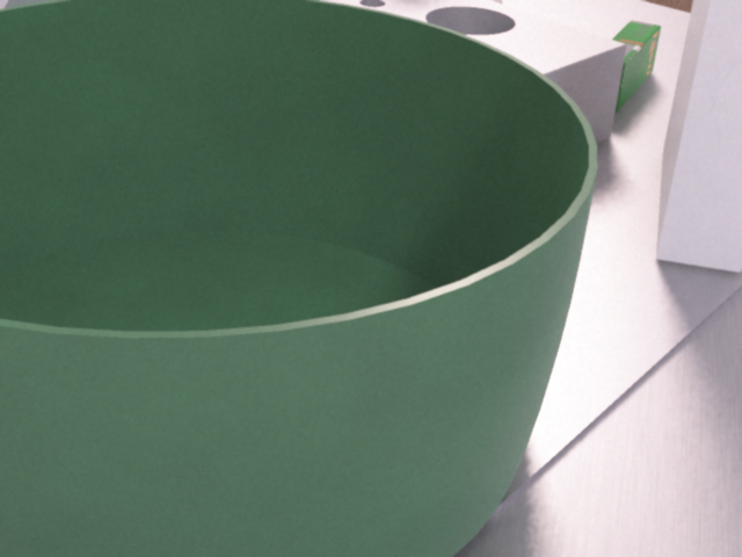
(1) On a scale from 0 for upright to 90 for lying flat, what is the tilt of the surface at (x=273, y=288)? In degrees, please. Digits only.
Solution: 90
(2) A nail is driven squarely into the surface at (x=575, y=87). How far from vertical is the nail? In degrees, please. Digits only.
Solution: 90
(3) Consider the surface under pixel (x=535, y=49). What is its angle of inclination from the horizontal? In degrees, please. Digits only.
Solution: 0
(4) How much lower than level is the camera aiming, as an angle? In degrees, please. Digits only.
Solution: 31
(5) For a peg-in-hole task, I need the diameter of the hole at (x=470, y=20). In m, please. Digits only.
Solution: 0.038
